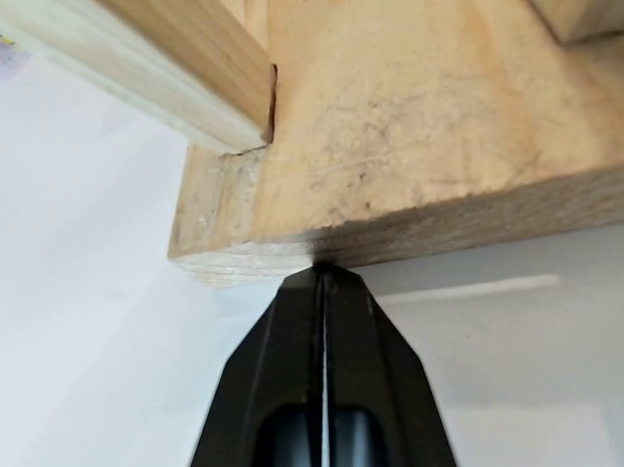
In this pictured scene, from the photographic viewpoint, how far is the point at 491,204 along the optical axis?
0.205 ft

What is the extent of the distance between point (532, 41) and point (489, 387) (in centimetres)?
8.0

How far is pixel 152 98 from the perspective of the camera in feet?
0.24

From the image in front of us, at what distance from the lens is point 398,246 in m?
0.08

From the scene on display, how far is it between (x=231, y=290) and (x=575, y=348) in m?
0.10

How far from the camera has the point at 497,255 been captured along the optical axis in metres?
0.08

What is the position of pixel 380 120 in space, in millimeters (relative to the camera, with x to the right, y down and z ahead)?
(16, -26, 73)

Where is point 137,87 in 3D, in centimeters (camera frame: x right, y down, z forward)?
(-3.8, -3.2, 7.0)

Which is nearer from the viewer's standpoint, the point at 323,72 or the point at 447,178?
the point at 447,178

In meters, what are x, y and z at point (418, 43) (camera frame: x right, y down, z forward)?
(0.027, -0.048, 0.080)

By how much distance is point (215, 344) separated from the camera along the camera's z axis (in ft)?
0.34

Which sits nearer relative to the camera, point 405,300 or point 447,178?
point 447,178

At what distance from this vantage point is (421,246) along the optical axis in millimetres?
82

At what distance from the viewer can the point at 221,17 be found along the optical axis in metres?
0.08

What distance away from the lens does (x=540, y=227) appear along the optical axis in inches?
3.04

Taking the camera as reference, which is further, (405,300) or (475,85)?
(405,300)

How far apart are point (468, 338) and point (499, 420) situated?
19 millimetres

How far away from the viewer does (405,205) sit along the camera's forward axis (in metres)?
0.06

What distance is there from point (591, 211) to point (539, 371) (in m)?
0.04
